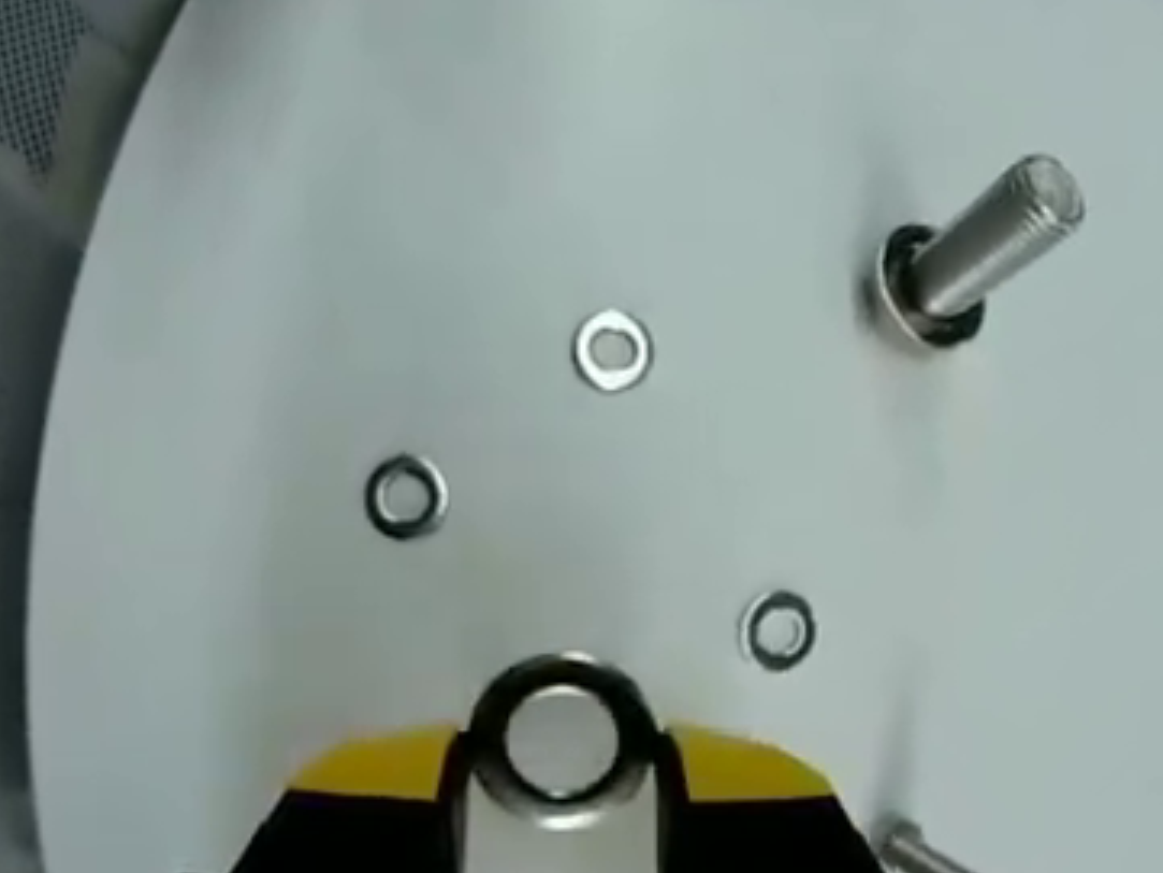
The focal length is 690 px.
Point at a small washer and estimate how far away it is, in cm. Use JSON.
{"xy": [404, 468], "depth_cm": 15.7}
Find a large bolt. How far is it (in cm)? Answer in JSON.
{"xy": [935, 275], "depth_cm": 14.4}
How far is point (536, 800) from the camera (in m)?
0.122
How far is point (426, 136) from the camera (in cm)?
17.6
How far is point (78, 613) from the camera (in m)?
0.147
